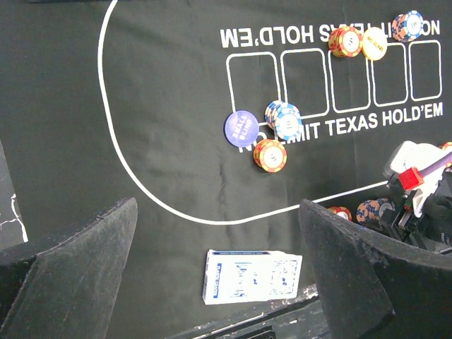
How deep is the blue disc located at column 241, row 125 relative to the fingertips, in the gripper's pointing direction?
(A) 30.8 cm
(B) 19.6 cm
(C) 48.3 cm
B
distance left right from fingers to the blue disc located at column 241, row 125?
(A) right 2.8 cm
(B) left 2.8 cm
A
